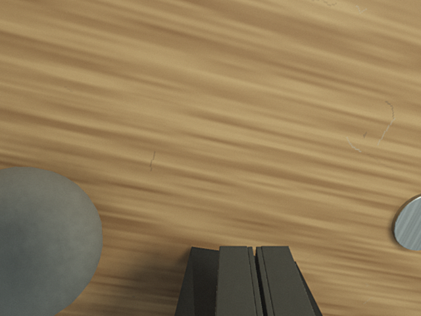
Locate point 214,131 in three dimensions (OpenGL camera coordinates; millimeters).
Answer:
(1, 8, -107)

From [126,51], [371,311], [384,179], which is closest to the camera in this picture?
[126,51]

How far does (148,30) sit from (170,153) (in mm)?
38

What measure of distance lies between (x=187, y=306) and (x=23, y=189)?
2.40 inches

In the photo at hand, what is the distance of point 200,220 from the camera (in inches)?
4.64

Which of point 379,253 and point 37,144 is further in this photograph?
point 379,253

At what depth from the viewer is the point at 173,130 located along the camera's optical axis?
10.5cm

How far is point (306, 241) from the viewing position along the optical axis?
12.5 centimetres

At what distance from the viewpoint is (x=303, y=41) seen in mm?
99

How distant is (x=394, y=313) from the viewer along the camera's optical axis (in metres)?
0.142

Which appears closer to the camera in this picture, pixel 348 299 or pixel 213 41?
pixel 213 41

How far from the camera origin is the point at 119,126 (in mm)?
104

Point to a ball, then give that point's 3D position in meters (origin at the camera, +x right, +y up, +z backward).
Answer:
(44, 242), at (-0.038, -0.019, -0.076)

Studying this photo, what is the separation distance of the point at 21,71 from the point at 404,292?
16.5cm

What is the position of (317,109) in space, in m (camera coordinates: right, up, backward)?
(0.035, 0.016, -0.107)

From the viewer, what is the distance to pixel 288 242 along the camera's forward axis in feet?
0.408

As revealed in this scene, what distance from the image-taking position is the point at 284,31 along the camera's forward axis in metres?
0.097

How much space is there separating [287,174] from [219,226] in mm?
31
